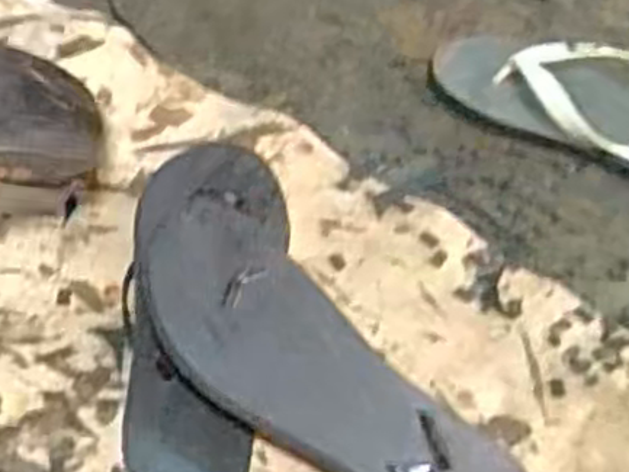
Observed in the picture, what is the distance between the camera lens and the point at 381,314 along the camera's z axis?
0.647 m

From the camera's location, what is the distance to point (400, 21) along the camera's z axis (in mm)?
859

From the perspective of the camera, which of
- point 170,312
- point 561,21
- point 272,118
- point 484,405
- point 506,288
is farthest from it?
point 561,21

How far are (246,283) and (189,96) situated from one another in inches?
9.68

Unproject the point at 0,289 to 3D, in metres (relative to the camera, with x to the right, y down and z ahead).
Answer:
(-0.198, 0.034, 0.614)

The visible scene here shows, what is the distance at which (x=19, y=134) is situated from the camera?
0.517 metres

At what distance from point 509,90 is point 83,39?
1.111 feet

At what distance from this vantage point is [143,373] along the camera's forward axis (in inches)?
21.53

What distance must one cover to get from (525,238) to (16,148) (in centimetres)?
37.2

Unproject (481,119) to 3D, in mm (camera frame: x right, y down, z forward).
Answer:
(130, -91, 779)

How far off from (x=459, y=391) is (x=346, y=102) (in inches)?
10.32

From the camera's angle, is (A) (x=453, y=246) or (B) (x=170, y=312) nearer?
(B) (x=170, y=312)

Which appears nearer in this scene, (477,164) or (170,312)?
(170,312)

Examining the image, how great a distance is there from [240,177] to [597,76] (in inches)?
12.01

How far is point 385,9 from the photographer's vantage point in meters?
0.867

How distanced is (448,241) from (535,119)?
15.6 centimetres

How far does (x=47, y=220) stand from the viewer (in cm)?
65.1

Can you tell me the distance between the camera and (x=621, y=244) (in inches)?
28.36

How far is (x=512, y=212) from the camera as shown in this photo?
727 mm

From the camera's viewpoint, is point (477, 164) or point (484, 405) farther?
point (477, 164)

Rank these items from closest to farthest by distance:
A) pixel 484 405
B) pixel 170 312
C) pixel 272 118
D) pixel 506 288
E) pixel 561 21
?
pixel 170 312 → pixel 484 405 → pixel 506 288 → pixel 272 118 → pixel 561 21

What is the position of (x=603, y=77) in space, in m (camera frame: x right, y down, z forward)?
(0.224, -0.124, 0.784)

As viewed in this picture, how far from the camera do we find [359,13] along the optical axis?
85.8cm
